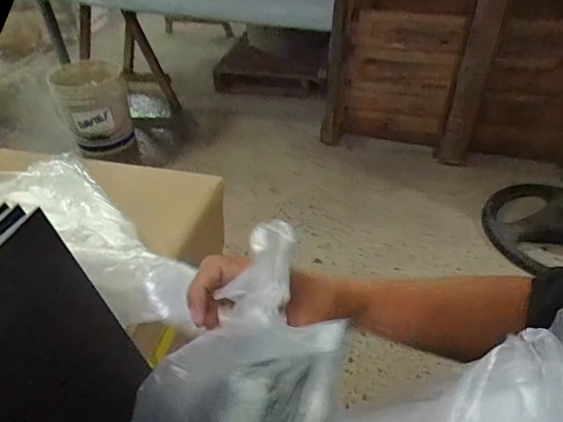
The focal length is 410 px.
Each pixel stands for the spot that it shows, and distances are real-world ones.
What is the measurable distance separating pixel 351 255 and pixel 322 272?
0.375 ft

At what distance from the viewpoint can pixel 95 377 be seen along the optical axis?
13.87 inches

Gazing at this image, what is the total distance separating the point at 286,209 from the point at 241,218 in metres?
0.165

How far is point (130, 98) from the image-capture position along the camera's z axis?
208.8 centimetres

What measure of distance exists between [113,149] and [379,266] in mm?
1231

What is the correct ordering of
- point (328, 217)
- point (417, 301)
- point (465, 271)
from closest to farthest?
point (417, 301) < point (465, 271) < point (328, 217)

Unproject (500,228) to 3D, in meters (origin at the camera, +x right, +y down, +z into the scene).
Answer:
(0.736, 0.060, 1.381)

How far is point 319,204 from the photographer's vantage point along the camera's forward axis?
1560 millimetres

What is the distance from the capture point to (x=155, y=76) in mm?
2077

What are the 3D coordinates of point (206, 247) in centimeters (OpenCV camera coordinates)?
(-10.9, 5.3, 59.4)

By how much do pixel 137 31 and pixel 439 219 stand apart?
1619 mm

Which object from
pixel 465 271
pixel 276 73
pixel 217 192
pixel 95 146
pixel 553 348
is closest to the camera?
pixel 553 348

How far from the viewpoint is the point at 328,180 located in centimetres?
162.2

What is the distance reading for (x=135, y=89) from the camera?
84.66 inches

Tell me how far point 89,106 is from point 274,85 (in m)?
0.936

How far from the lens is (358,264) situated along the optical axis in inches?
51.71

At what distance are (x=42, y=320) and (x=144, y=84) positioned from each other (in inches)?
77.20

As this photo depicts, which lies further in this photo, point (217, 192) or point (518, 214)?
point (518, 214)

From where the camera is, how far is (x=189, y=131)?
181.2 cm

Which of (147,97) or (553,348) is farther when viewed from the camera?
(147,97)

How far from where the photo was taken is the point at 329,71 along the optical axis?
68.16 inches

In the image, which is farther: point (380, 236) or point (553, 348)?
point (380, 236)

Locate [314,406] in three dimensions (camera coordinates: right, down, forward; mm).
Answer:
(13, 74, 157)
